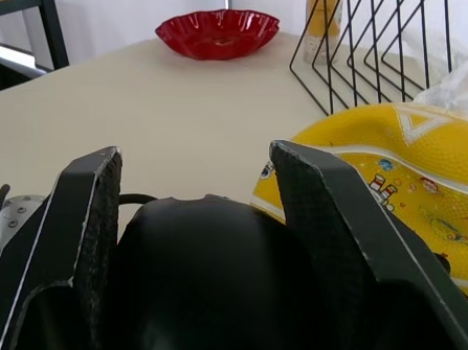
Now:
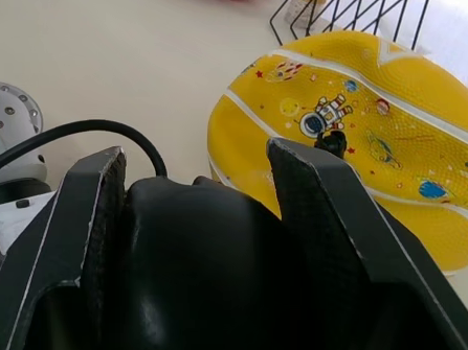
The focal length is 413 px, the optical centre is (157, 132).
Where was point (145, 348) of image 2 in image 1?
on the gripper
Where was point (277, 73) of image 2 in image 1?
hidden
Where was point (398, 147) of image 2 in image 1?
[464, 226]
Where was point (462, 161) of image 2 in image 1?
out of view
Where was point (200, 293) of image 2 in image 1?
on the gripper
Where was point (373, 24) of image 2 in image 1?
[396, 40]
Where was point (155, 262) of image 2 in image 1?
on the gripper
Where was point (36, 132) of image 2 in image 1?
hidden
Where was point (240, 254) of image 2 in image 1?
on the gripper
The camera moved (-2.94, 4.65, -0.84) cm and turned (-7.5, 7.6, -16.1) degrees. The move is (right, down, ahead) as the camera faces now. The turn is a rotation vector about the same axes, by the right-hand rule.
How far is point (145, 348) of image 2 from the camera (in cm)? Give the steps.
Same point in image 1: it moves with the camera, so can't triangulate
Depth by eye ≈ 6.3 cm
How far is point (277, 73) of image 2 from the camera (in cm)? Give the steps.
Same point in image 1: hidden, so can't triangulate
Depth by eye ≈ 28.8 cm
